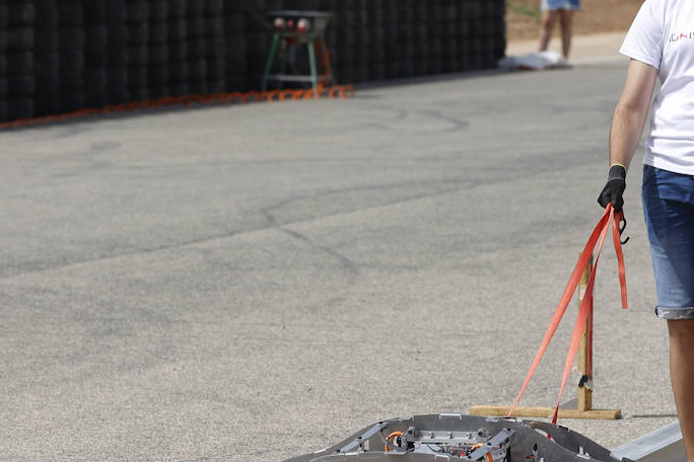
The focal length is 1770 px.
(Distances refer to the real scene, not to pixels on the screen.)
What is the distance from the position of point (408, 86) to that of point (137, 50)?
4391 mm

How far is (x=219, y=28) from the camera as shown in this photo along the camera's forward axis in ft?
68.2

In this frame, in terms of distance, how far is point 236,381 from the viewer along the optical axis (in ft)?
24.0

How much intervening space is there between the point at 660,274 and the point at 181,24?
1528 cm

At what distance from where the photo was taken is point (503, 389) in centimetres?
709

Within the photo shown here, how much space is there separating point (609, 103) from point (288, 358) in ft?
42.0

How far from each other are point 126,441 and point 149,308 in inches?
97.9

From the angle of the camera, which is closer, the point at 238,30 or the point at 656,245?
the point at 656,245

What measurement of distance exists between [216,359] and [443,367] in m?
1.02

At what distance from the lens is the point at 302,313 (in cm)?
873

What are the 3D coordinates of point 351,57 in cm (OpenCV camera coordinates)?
(6, -225, 2292)

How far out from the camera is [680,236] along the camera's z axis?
17.6 feet

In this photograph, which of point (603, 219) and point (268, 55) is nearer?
point (603, 219)

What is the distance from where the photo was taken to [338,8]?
2265cm

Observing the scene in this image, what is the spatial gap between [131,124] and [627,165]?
42.6 feet

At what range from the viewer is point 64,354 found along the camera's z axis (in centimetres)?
789

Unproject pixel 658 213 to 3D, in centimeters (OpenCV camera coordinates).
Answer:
(96, -5, 539)

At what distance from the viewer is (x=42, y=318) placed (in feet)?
28.3

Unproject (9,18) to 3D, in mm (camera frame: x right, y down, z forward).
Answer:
(-3360, -2119, 17771)

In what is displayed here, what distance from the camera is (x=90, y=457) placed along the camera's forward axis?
6.20 meters

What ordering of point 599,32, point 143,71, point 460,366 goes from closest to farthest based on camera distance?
point 460,366 < point 143,71 < point 599,32

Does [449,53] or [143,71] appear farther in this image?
[449,53]

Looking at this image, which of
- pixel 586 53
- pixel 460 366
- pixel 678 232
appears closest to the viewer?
pixel 678 232
